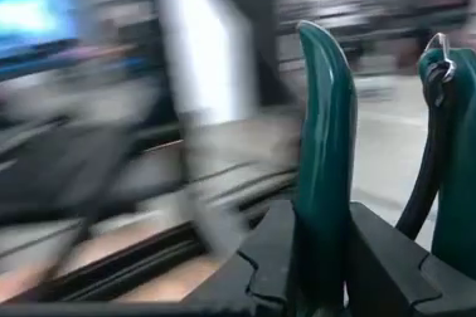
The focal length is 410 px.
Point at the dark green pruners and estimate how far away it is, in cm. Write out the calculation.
Pixel: (326, 157)
Edge pixels: (300, 161), (351, 163)
Apparent span = sqrt((351 - 300)^2 + (163 - 161)^2) = 51 px
True span ≈ 1.3 cm
Distance = focal length * true span / apparent span = 410 * 1.3 / 51 = 10.5 cm
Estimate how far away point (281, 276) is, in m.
0.066
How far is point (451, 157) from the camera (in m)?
0.104
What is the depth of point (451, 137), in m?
0.104
